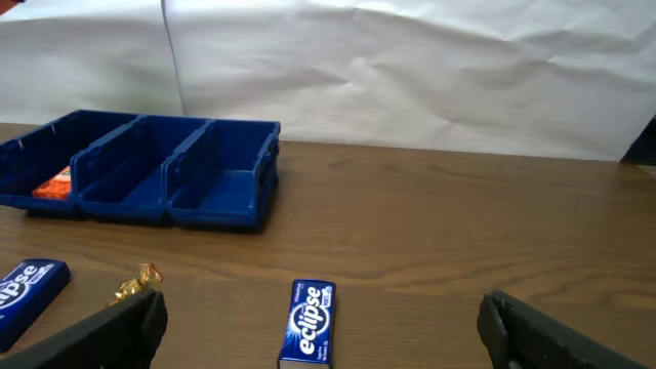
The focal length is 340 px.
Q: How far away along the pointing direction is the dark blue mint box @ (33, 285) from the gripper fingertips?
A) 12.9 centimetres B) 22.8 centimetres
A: A
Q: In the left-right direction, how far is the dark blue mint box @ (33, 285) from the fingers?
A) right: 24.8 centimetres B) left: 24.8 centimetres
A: B
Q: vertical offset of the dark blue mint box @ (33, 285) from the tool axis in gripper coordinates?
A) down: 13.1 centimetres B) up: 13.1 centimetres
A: A
